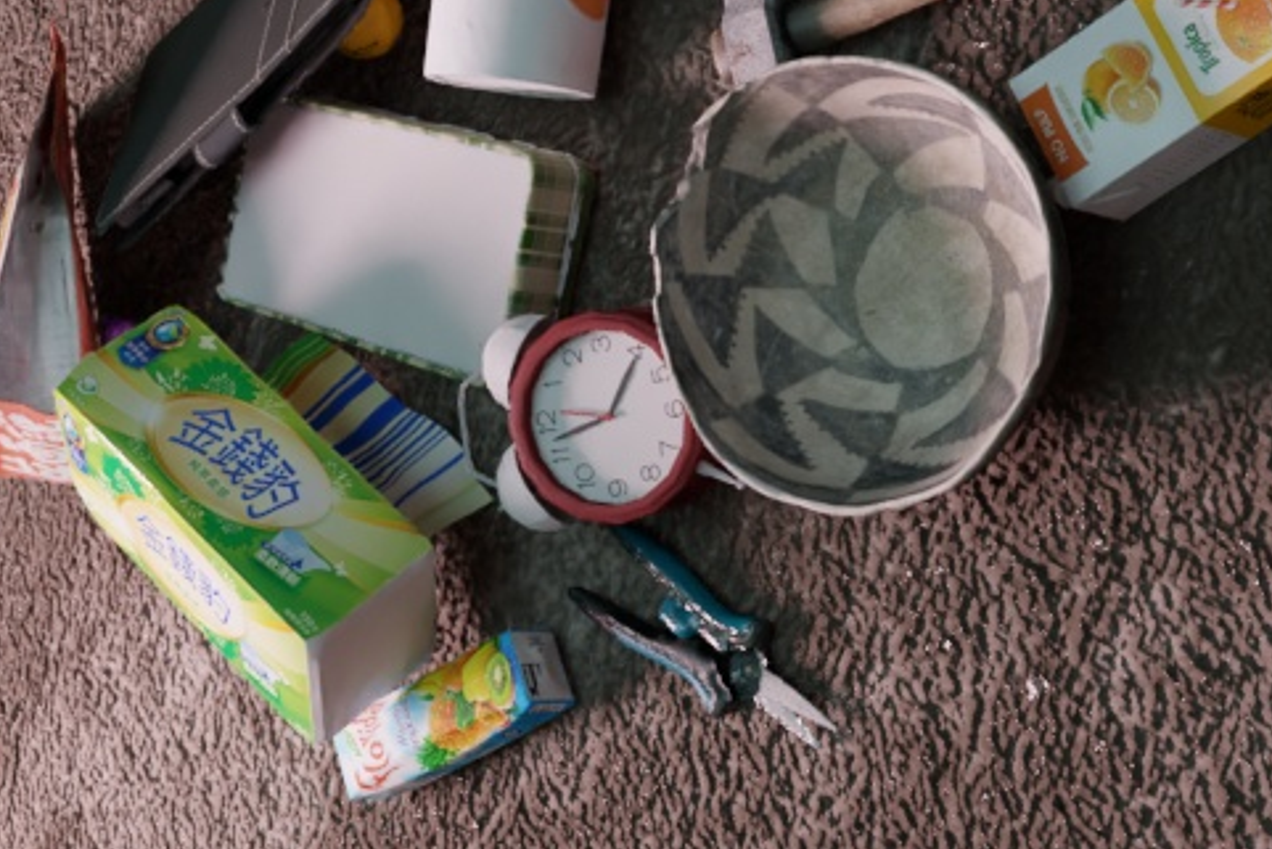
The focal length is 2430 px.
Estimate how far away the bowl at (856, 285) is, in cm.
95.6
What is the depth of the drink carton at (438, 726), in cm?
112.2
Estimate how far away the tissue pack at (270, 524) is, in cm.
114.7
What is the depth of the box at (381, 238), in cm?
117.6
